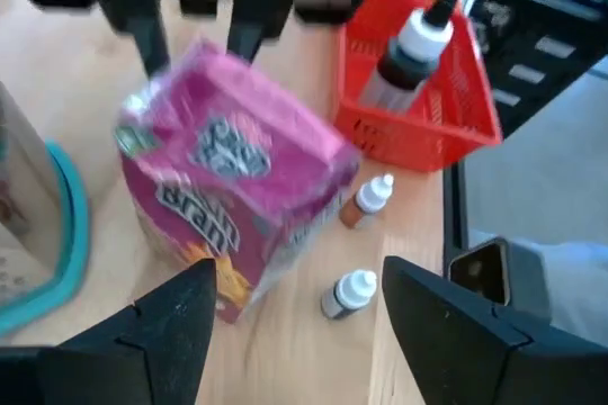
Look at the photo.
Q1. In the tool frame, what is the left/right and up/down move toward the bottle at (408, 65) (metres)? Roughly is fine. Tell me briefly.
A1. Shift it 0.08 m right and 0.06 m up.

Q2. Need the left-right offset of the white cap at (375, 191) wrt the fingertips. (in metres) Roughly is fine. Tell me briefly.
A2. 0.05 m right.

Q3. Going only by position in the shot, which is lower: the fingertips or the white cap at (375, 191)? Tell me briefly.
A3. The fingertips are lower in the shot.

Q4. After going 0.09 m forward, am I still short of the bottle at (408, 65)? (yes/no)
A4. Yes

